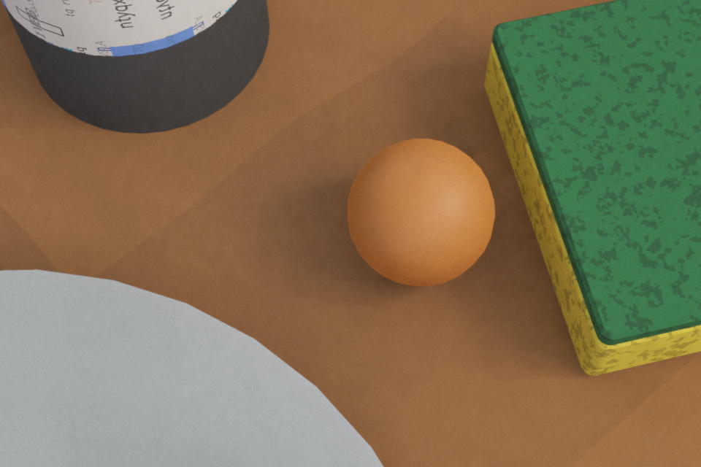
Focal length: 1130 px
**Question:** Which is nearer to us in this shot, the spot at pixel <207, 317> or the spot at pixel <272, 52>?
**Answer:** the spot at pixel <207, 317>

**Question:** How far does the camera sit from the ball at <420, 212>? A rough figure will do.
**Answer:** about 29 cm

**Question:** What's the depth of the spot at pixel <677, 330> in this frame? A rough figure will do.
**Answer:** about 28 cm

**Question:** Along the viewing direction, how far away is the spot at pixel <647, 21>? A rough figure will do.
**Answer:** about 32 cm

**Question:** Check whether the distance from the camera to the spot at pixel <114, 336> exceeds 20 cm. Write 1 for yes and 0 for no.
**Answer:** 1

